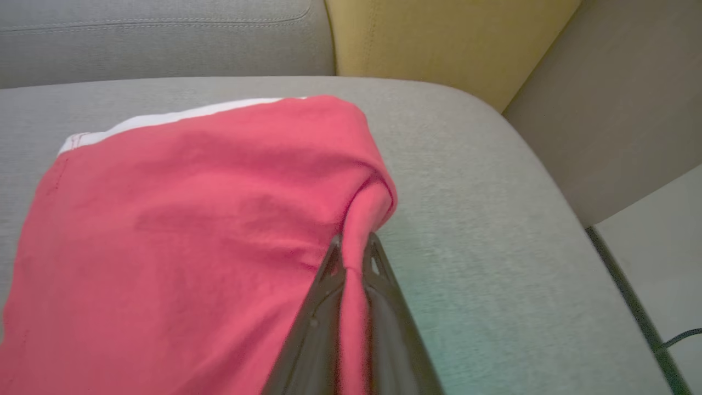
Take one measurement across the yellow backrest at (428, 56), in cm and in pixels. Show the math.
Actual span ≈ 30.4 cm
Endpoints: (335, 56), (543, 56)
Apparent span = 543 − 335 = 208 px
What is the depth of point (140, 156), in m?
0.15
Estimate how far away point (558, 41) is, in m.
0.39
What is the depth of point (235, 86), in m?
0.24
